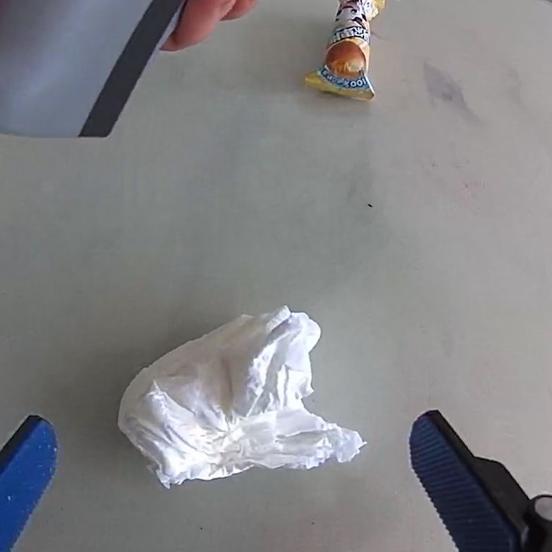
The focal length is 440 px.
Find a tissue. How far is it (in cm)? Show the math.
Position in the image: (218, 406)
Edges: (137, 449), (311, 381)
Apparent size = √((311 - 137)² + (449 - 381)²) = 187 px
Real size ≈ 6.2 cm
Depth = focal length · real size / apparent size = 440 · 6.2 / 187 = 14.6 cm
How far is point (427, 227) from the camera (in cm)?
19.6
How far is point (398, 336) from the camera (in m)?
0.18
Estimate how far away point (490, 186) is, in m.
0.20
